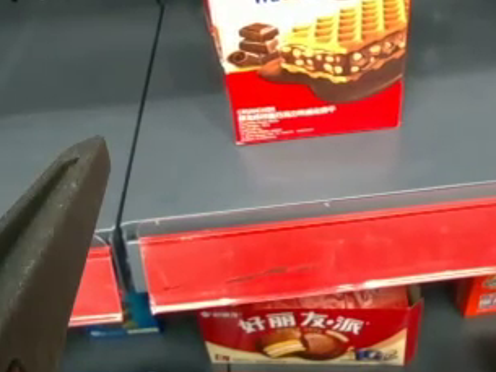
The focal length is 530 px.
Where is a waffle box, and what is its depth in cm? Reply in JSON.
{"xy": [306, 2], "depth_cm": 26.6}
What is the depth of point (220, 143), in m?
0.32
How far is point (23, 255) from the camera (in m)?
0.09
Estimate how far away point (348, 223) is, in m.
0.27
